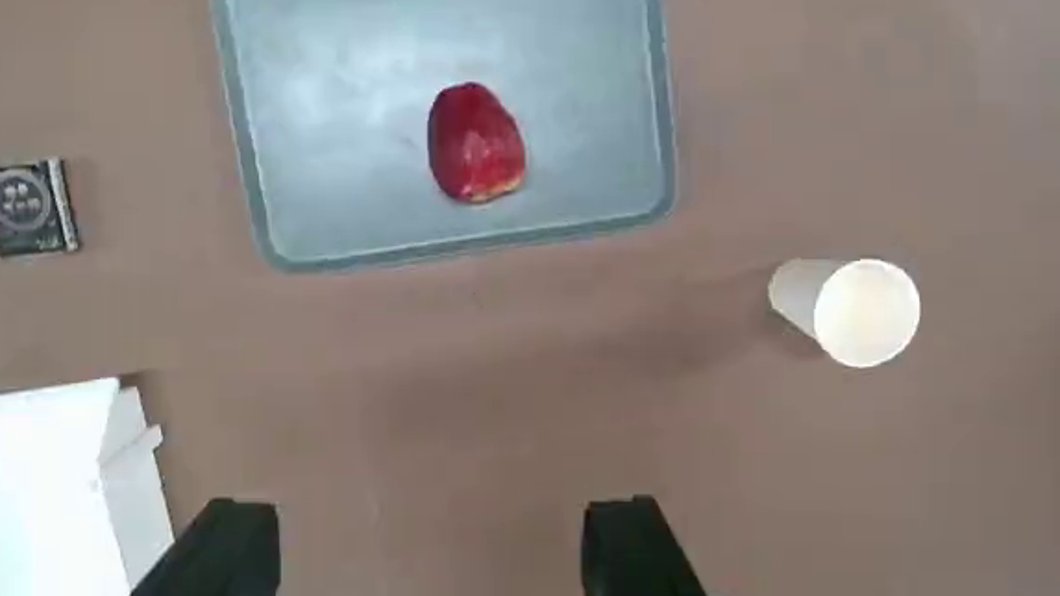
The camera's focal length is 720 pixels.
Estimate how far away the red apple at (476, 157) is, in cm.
52.8
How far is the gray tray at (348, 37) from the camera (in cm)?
57.8
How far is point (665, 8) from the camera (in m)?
0.570
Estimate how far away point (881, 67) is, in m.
0.583
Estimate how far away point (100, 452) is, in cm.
51.7
